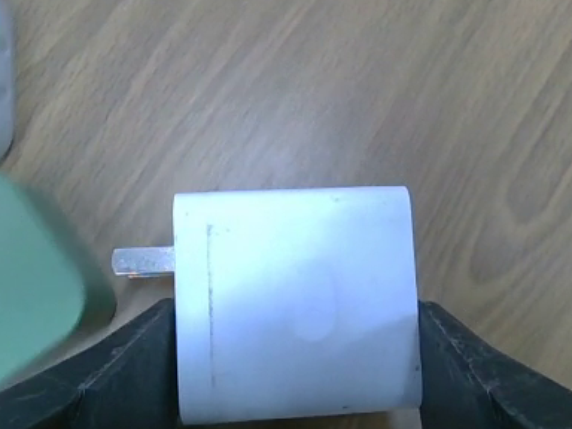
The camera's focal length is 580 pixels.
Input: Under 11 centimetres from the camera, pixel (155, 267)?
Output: no
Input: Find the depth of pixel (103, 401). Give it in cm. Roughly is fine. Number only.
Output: 9
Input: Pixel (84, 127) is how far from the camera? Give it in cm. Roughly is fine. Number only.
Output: 17
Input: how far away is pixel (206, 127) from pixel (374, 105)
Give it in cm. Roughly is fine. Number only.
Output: 5
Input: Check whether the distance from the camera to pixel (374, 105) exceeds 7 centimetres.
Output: yes
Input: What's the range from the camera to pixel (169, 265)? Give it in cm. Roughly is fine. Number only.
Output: 15
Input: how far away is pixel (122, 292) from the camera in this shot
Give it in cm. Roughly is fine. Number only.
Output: 16
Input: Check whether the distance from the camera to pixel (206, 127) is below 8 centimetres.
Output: no
